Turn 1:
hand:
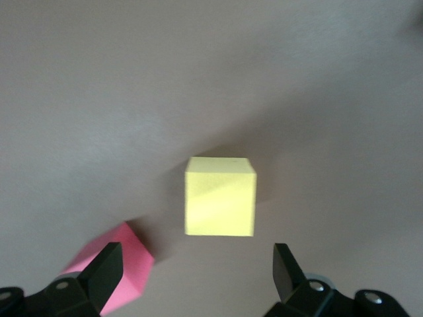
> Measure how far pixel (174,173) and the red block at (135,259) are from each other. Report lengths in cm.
10.3 cm.
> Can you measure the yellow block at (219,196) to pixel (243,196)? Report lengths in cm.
2.1 cm.
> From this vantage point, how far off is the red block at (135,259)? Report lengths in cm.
27.8 cm.
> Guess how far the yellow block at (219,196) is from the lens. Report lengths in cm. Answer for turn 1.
22.6 cm.
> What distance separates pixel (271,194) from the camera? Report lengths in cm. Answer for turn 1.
29.3 cm.
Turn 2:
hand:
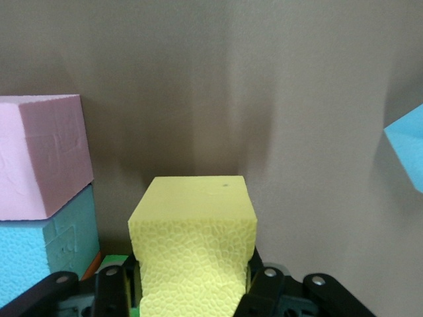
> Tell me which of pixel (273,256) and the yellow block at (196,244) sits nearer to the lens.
The yellow block at (196,244).
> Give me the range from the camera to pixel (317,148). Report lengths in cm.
18.5 cm.
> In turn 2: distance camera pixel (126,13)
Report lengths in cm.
15.8 cm.
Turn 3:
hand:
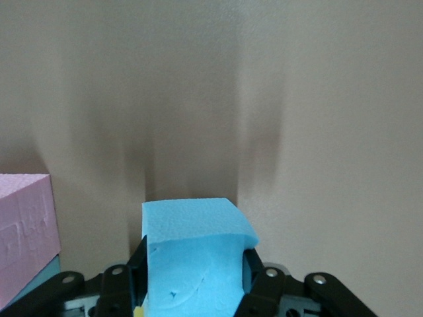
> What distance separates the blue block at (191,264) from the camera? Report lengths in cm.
12.4 cm.
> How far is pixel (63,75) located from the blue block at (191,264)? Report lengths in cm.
14.5 cm.
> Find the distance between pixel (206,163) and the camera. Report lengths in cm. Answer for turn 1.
25.5 cm.
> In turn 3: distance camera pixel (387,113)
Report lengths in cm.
17.4 cm.
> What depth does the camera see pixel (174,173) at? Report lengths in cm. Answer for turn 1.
28.6 cm.
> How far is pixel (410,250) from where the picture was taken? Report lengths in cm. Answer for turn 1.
31.1 cm.
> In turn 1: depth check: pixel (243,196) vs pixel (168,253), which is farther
Pixel (168,253).
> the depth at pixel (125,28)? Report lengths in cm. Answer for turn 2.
16.1 cm.
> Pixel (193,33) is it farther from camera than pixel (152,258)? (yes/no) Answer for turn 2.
Yes.
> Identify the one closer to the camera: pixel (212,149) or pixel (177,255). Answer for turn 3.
Pixel (177,255).
